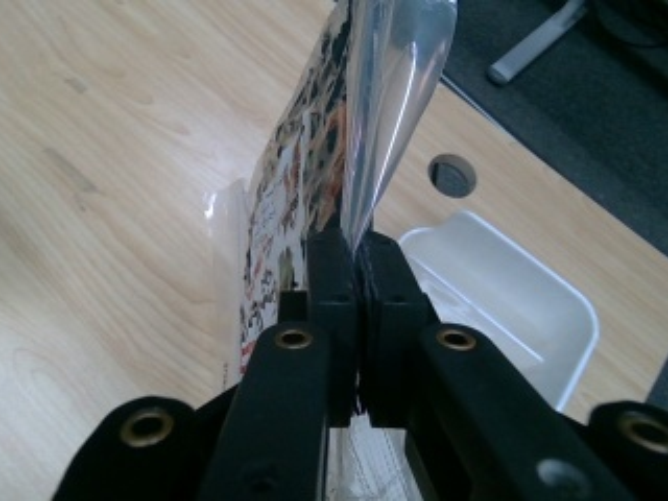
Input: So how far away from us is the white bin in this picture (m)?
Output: 0.355
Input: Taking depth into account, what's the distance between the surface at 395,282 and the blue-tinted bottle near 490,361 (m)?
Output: no blue-tinted bottle in view
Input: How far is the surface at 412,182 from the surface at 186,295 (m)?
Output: 0.228
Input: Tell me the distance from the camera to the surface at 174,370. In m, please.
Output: 0.338
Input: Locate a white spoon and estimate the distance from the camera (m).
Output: white spoon not found
